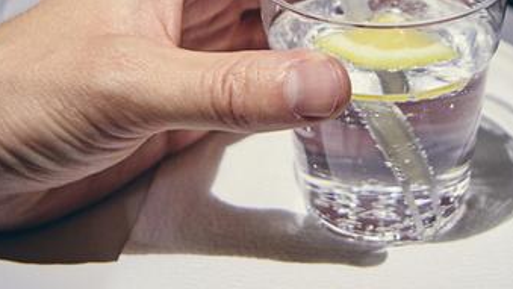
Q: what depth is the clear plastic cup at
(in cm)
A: 43.6
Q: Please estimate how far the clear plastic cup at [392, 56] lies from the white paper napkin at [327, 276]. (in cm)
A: 6.3
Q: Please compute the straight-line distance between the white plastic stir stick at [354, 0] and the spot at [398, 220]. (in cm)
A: 6.5
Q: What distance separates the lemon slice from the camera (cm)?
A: 43.6
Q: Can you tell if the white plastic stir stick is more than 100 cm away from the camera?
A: nope
